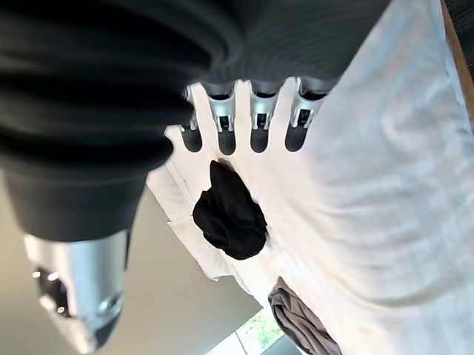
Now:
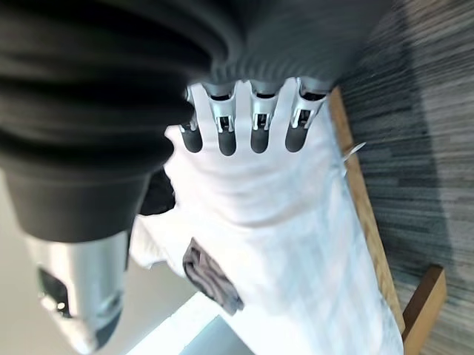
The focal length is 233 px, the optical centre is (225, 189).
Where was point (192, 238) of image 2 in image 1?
[280, 277]
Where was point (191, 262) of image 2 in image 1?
[280, 305]
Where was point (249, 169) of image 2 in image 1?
[391, 236]
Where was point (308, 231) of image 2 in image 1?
[462, 310]
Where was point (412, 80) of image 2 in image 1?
out of view
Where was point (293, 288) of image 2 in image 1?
out of view
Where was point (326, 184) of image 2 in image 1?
out of view
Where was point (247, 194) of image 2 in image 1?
[386, 265]
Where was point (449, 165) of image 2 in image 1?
out of view
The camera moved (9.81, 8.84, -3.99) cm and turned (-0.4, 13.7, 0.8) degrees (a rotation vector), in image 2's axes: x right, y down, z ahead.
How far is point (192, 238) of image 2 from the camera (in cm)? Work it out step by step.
Match in image 1: (280, 277)
Lens distortion: small
Corrected for the turn = (280, 277) rotated by (0.4, -13.7, -0.8) degrees = (224, 272)
Parallax in y = 272 - 238 = 34 px
Pixels from centre = 272 - 189 = 83 px
Depth = (focal length * move down - pixels from centre * move ahead) / parallax = (233 * 8.84 - 83 * (-3.99)) / 34 = (2059.72 - (-331.17)) / 34 = 2390.89 / 34 = 70.3 cm
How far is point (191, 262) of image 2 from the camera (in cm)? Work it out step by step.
Match in image 1: (280, 305)
Lens distortion: small
Corrected for the turn = (280, 305) rotated by (0.4, -13.7, -0.8) degrees = (225, 299)
Parallax in y = 299 - 262 = 37 px
Pixels from centre = 299 - 189 = 110 px
Depth = (focal length * move down - pixels from centre * move ahead) / parallax = (233 * 8.84 - 110 * (-3.99)) / 37 = (2059.72 - (-438.9)) / 37 = 2498.62 / 37 = 67.5 cm
